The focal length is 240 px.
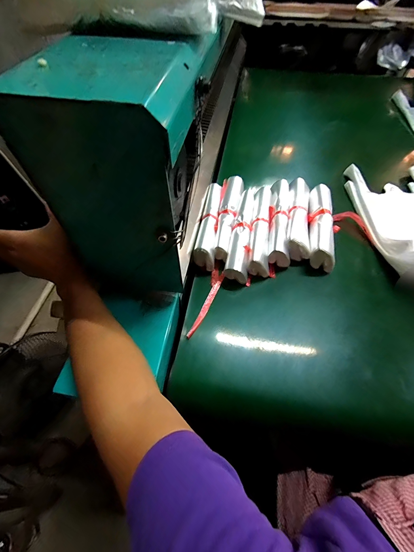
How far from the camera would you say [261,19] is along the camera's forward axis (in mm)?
325

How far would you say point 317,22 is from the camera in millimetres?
994

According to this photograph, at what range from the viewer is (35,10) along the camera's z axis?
0.799ft

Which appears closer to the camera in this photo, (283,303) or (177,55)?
(177,55)

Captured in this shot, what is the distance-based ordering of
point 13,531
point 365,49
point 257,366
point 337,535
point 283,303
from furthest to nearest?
point 365,49
point 13,531
point 283,303
point 257,366
point 337,535

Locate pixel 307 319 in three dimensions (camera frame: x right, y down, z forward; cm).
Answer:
(18.7, 8.1, 45.3)

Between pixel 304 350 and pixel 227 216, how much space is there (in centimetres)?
29.3

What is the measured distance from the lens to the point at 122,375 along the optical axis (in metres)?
0.252

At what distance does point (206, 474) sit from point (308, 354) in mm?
297

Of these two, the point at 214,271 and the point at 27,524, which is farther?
the point at 27,524

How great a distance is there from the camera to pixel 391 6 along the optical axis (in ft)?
3.822

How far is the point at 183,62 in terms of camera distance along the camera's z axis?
221 mm

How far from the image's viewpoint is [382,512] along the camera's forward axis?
19.1 centimetres

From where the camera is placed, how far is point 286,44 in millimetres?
1075

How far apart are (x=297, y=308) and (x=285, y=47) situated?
4.148 ft

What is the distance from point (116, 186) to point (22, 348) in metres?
0.810

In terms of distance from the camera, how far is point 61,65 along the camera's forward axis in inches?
8.03

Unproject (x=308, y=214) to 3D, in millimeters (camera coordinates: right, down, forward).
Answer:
(218, -132, 528)

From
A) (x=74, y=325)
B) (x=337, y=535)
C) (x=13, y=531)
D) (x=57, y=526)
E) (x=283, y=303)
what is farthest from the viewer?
(x=57, y=526)

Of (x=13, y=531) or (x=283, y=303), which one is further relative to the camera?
(x=13, y=531)

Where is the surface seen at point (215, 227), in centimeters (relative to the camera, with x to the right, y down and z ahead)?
(1.8, -9.8, 49.6)

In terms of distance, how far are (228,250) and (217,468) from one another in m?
0.349

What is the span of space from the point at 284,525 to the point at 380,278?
46.1cm
